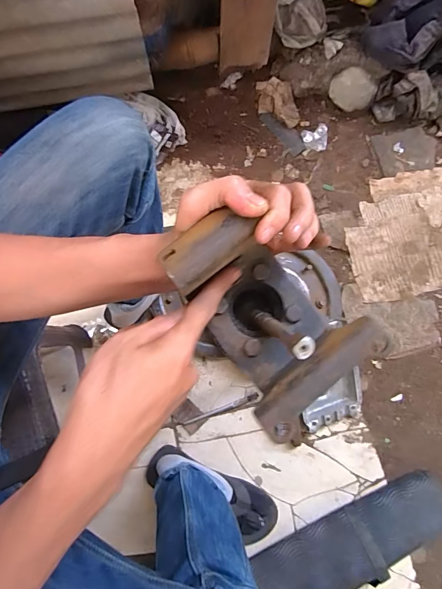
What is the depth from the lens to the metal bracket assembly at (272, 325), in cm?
28.2
